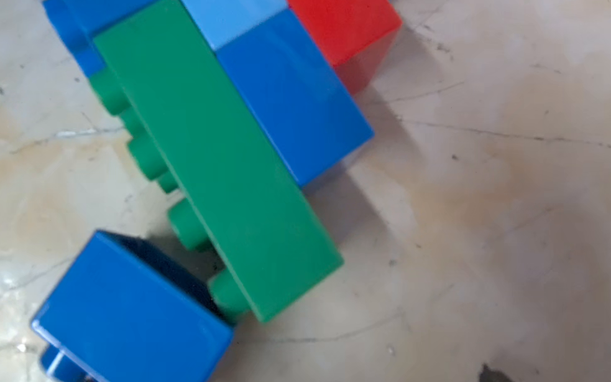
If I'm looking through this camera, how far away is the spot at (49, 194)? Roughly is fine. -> 0.11 metres
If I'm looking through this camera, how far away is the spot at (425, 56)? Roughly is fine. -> 0.13 metres
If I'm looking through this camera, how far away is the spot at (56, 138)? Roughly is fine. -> 0.11 metres
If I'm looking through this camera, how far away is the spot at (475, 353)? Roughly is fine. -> 0.11 metres
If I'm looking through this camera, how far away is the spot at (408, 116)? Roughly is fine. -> 0.12 metres
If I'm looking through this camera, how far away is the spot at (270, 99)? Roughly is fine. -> 0.09 metres
